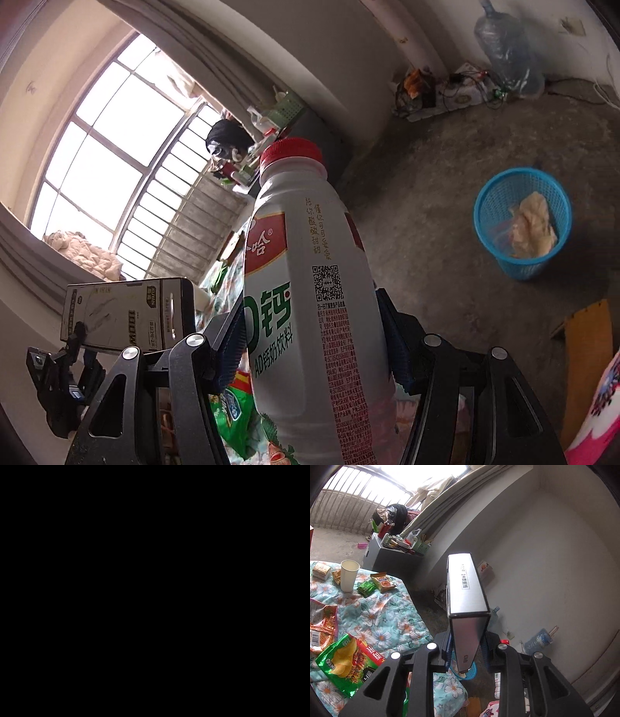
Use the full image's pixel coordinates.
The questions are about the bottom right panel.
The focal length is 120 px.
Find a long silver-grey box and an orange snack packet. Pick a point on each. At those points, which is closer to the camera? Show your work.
Long silver-grey box: pixel (466, 597), depth ≈ 7.4 cm
Orange snack packet: pixel (383, 581), depth ≈ 39.3 cm
Compare the depths: 7.4 < 39.3
Answer: long silver-grey box
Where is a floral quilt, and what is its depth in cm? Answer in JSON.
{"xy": [383, 612], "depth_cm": 31.3}
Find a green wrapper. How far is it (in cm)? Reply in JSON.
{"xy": [366, 588], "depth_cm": 30.5}
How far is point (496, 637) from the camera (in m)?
0.091
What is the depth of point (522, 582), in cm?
143.1
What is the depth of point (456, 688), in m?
0.295
